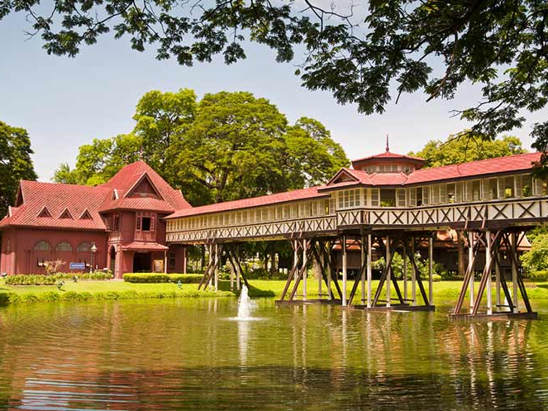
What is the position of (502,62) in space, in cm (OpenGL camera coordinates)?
(398, 249, -1085)

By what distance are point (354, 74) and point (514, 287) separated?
21.6 meters

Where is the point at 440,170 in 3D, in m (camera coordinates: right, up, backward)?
(8.12, 1.69, -30.29)

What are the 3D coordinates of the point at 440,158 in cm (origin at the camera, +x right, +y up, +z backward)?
(1601, 454, -5999)

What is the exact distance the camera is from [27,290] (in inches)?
1440

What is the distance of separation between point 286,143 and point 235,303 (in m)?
24.1

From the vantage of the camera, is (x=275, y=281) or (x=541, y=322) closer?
(x=541, y=322)

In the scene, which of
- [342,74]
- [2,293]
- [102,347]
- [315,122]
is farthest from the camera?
[315,122]

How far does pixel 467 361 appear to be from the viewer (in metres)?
15.8

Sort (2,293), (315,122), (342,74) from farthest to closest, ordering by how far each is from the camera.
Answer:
1. (315,122)
2. (2,293)
3. (342,74)

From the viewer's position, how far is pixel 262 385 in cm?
1236

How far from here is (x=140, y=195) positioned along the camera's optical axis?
52.8 metres

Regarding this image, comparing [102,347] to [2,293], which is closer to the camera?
[102,347]

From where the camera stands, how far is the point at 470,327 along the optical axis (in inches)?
939

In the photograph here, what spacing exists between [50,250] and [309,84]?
44127 mm

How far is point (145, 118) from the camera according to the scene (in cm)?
6198

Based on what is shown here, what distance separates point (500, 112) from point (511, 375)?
608 centimetres

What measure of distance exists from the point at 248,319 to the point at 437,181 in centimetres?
1097

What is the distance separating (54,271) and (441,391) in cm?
4047

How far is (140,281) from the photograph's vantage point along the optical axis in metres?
45.3

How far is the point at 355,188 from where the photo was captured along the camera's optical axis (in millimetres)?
31700

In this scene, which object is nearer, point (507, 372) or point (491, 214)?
point (507, 372)

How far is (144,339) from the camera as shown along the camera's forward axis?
19.6 m
